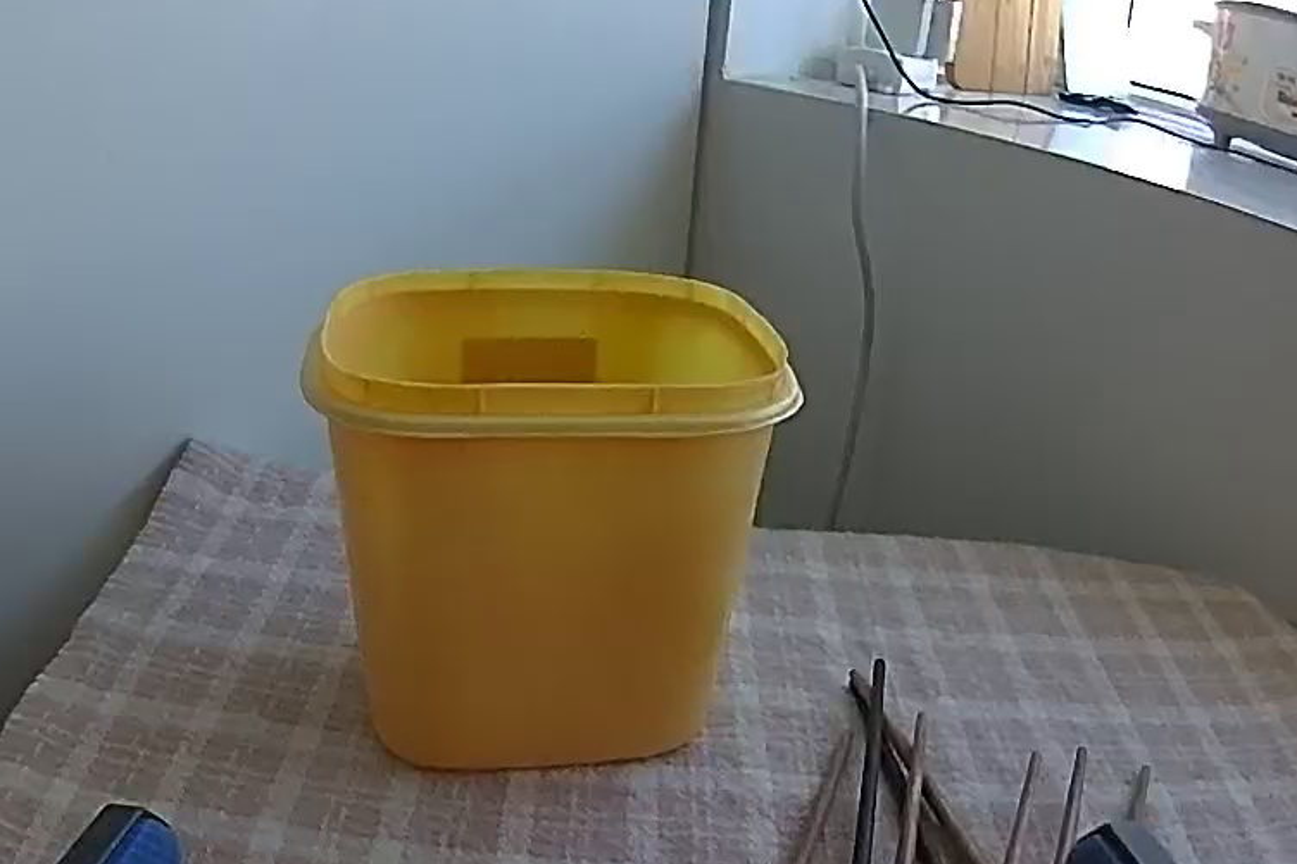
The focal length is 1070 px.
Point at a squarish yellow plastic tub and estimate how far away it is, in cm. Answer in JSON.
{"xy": [544, 449], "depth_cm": 27.9}
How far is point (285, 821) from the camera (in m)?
0.32
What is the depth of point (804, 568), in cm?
48.3
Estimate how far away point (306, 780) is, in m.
0.34
